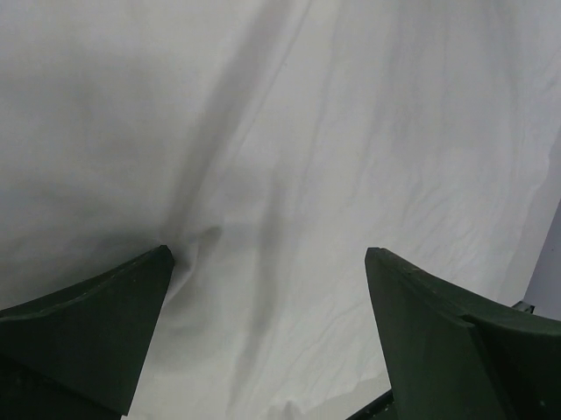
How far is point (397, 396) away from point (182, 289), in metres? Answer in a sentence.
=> As the crow flies, point (397, 396) to point (182, 289) is 0.102 metres.
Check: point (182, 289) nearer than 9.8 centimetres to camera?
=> no
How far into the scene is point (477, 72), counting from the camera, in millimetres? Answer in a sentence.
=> Looking through the camera, point (477, 72) is about 276 millimetres away.
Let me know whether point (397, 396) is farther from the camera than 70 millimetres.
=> yes
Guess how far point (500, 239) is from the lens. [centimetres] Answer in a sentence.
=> Along the camera's viewing axis, point (500, 239) is 44.0 centimetres out.
